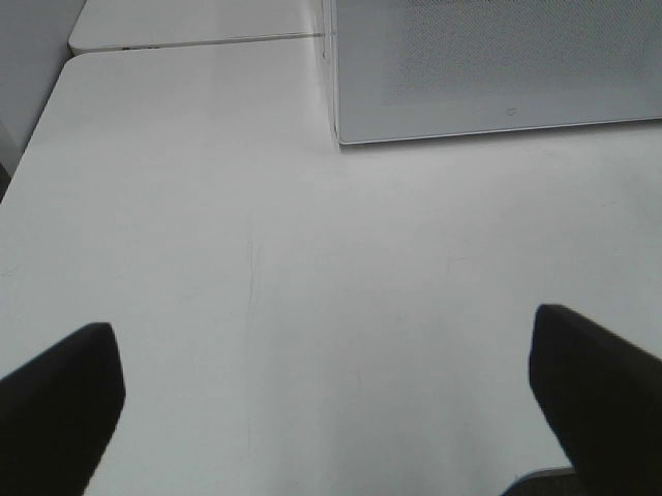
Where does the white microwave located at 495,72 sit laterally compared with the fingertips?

Right by 16.7 cm.

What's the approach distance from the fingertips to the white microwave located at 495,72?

41.2 cm.

